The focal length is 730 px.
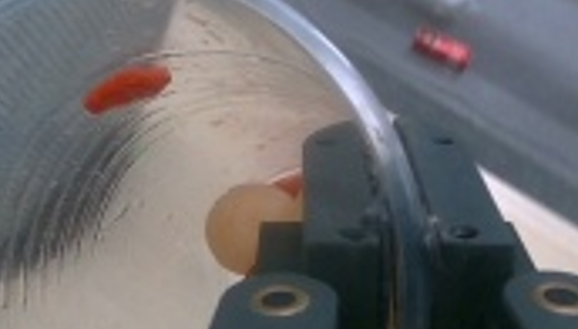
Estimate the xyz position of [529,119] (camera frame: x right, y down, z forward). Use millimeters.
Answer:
(556, -105, 1669)

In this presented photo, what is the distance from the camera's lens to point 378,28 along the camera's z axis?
5.763 ft

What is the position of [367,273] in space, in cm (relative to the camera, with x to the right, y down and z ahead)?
(0.8, 1.2, 7.8)

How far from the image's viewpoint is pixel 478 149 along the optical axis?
1529mm

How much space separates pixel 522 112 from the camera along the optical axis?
1.675m

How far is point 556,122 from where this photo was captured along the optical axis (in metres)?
1.696

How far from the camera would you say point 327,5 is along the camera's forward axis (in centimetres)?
176.5

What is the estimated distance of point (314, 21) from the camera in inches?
66.86

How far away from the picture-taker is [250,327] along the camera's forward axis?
66 mm

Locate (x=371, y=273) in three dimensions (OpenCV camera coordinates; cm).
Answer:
(0.9, 1.2, 7.8)

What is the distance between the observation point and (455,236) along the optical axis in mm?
78

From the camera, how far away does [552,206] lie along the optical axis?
1469mm

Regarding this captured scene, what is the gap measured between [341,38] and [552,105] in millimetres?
540
